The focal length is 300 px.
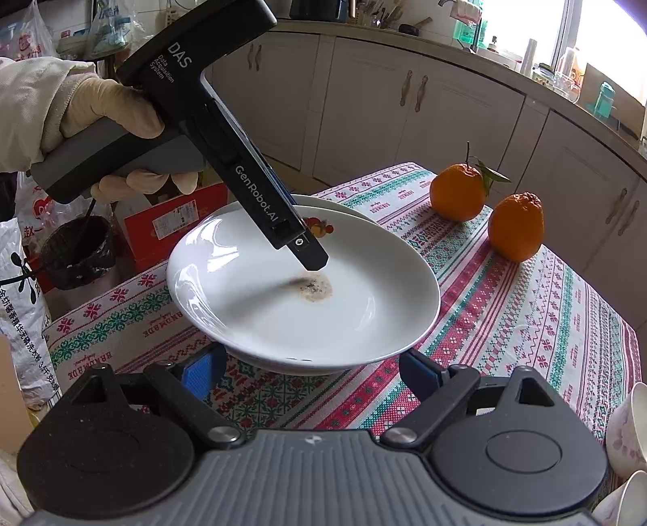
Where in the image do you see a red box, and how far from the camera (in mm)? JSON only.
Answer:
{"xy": [178, 226], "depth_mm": 744}

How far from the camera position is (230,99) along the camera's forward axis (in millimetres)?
1448

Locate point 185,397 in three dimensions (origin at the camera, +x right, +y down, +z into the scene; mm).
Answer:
(-33, 31, 70)

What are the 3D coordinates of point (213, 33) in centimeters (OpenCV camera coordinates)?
(-4.9, -11.9, 10.5)

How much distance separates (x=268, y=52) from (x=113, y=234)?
3.613 ft

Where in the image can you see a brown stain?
(313, 287)

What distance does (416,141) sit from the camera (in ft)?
3.18

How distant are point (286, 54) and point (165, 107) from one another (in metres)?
1.33

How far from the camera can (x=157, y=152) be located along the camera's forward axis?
0.522 ft

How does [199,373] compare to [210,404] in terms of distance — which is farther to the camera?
[210,404]

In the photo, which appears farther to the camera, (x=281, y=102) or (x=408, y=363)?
(x=281, y=102)

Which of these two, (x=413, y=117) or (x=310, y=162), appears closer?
(x=413, y=117)

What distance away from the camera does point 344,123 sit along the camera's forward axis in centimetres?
111.9

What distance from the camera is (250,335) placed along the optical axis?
5.81 inches

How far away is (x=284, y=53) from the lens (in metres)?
1.09

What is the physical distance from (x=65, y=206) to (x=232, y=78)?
3.686ft

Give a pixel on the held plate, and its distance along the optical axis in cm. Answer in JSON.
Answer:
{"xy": [364, 307], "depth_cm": 17.0}

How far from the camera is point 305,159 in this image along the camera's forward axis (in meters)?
1.36

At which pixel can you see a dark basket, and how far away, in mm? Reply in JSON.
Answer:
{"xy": [77, 251], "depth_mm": 736}

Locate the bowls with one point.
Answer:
[627, 429]

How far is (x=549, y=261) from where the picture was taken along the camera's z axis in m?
0.37

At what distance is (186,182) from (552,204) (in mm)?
1045
